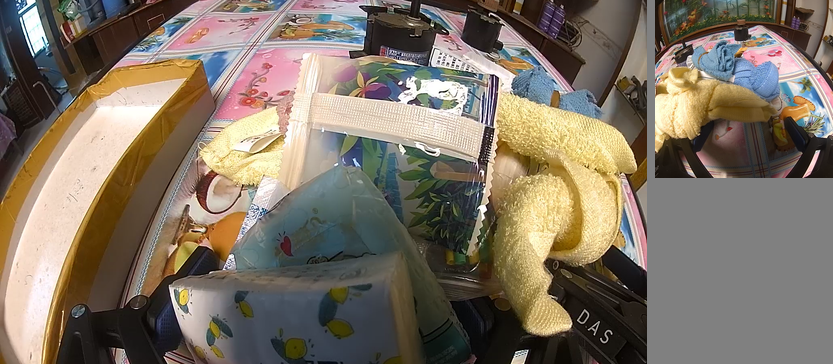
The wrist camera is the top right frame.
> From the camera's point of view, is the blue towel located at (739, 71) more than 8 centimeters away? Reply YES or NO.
YES
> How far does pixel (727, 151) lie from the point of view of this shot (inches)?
3.4 inches
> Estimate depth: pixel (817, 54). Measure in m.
0.739 meters
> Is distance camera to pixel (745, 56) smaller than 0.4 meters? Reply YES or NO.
YES
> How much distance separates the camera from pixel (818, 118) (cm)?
9.5 centimeters
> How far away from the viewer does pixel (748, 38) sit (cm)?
32.5 centimeters
